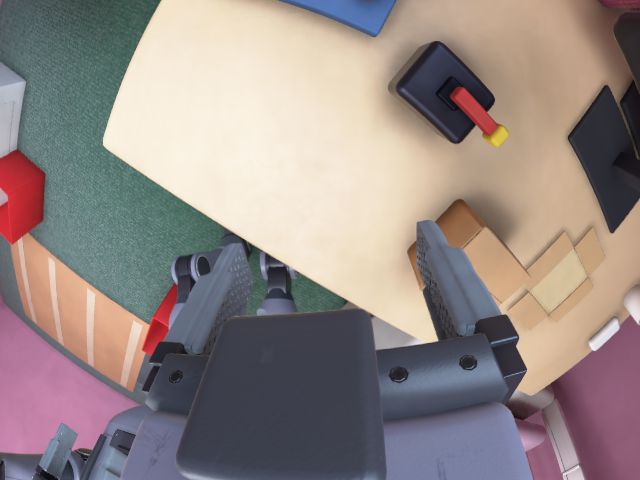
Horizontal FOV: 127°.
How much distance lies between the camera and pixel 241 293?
0.481ft

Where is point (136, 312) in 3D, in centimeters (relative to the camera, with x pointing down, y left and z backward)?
(49.9, 126.4, -167.2)

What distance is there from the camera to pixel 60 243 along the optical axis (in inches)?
55.66

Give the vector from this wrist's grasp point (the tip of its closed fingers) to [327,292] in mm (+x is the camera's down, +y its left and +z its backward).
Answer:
(262, -33, -1308)

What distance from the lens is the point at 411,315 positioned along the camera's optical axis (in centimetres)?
50.6

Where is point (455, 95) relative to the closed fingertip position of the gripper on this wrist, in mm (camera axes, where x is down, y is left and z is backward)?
(-146, -124, -75)

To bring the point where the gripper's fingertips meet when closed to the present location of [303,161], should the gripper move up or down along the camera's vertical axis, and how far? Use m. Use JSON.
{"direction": "up", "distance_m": 0.111}

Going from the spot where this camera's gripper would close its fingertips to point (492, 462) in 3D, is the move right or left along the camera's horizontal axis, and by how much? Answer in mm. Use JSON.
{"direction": "right", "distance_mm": 28}

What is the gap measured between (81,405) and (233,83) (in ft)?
12.248

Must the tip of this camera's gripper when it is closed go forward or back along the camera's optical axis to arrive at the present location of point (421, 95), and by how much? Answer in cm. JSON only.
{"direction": "forward", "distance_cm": 10.2}

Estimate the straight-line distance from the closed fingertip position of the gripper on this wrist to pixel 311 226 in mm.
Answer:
264

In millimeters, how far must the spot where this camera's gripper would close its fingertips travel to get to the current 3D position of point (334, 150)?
238

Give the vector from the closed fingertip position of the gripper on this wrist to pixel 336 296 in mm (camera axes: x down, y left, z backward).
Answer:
(285, -80, -1319)

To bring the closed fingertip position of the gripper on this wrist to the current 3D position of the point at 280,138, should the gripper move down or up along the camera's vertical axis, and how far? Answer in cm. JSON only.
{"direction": "up", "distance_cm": 13.9}

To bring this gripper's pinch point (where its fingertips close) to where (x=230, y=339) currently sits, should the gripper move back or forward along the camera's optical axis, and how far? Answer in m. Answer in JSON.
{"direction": "back", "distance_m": 0.106}

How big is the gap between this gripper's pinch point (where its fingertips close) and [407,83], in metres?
0.211

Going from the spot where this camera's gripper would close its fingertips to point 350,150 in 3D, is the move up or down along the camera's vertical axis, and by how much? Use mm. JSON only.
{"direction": "up", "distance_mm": 123}

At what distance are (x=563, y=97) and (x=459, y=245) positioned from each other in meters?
0.295

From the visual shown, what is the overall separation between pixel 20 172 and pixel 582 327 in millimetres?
2605

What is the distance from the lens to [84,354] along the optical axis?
2.126 metres
